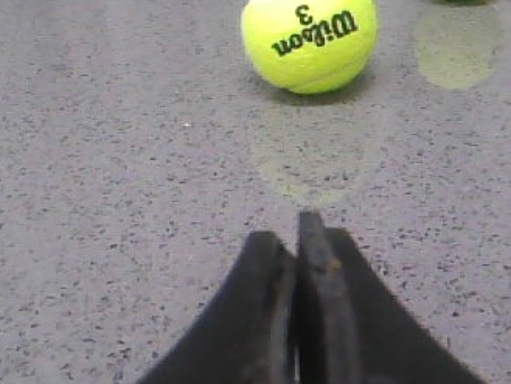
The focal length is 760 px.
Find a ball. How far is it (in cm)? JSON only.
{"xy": [311, 17], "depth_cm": 35.2}
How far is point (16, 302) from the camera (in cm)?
24.6
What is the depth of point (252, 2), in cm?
37.2
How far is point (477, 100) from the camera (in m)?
0.37
